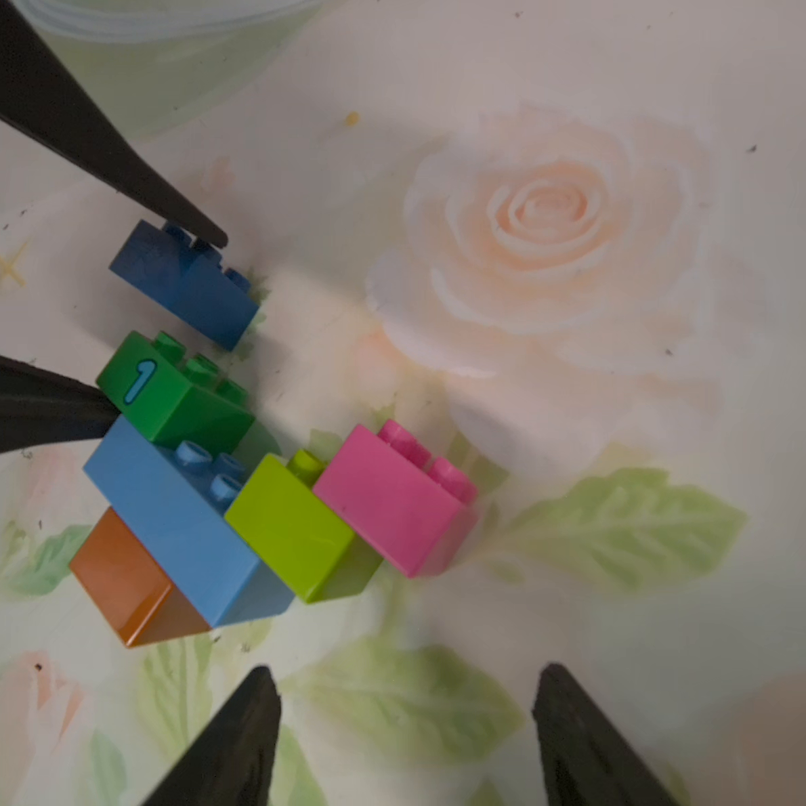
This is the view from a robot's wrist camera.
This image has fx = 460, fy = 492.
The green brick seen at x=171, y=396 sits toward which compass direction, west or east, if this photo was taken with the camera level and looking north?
West.
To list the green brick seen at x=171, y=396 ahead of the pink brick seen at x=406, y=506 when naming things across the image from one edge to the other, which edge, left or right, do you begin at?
Left.
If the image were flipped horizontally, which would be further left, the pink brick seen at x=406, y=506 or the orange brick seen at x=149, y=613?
The pink brick.
